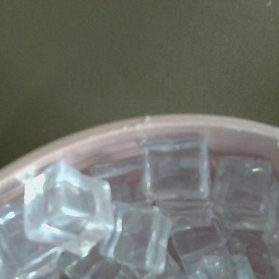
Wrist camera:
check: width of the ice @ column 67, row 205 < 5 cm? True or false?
true
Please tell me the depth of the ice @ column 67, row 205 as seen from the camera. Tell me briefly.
11.6 cm from the camera.
